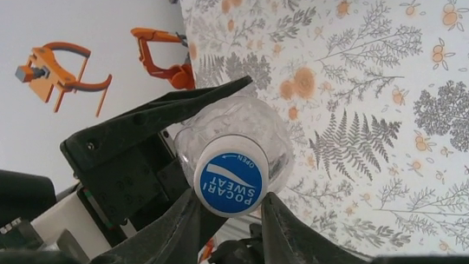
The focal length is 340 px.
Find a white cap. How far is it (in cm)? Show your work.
Pixel: (231, 179)
Edge pixels: (231, 135), (231, 216)
Span in pixels = 216 - 135 = 81 px
True span: about 3.5 cm
Distance from the camera = focal length * true span / span in pixels = 340 * 3.5 / 81 = 14.7 cm
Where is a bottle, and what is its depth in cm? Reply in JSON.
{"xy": [235, 151], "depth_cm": 14.0}
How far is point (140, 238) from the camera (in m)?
0.089
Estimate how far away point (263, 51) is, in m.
0.575
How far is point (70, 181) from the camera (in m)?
0.739
